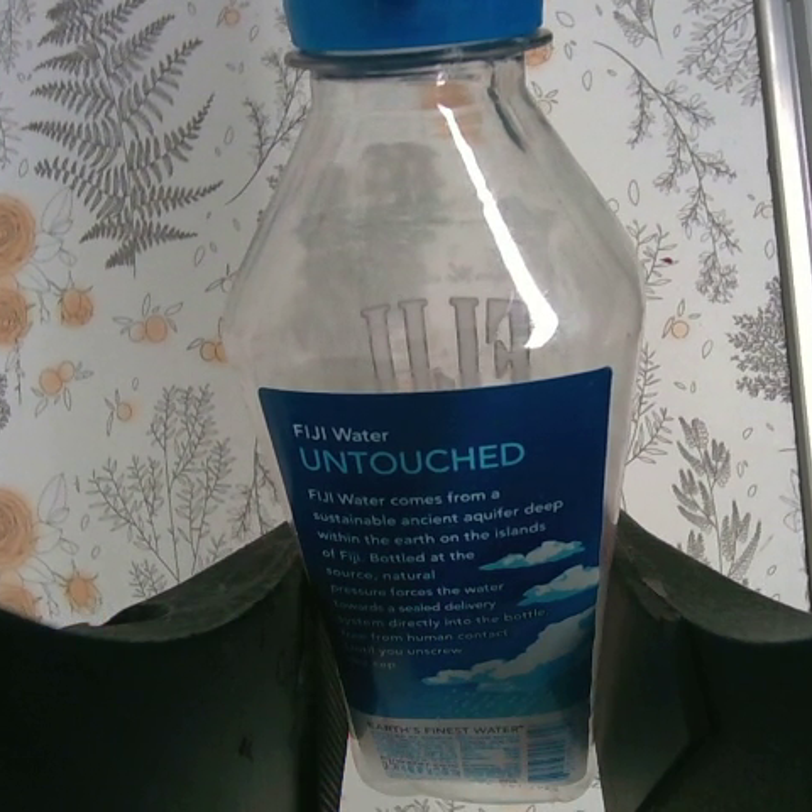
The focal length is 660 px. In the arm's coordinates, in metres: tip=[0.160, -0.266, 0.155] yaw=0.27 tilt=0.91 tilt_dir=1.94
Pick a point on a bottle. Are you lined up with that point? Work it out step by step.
Bottle: at (437, 425)
Going straight down, the gripper lands at: (467, 490)
Gap right in the image: about 0.007 m, ignoring height (the point only appears left of the landing spot because of the viewpoint)
Gap up in the image: about 0.015 m
Image right, in the arm's axes = (cos(yaw), sin(yaw)) = (cos(0.27), sin(0.27)) = (0.964, 0.267)
Image up, in the arm's axes = (-sin(yaw), cos(yaw)) = (-0.267, 0.964)
Move = gap right * image right + gap up * image up = 0.007 * (0.964, 0.267) + 0.015 * (-0.267, 0.964) = (0.003, 0.016) m
New position = tip + move = (0.160, -0.266) + (0.003, 0.016) = (0.163, -0.250) m
Distance to move = sqrt(0.003^2 + 0.016^2) = 0.016 m
Lined up (within 0.02 m)? 0.016 < 0.02, so yes
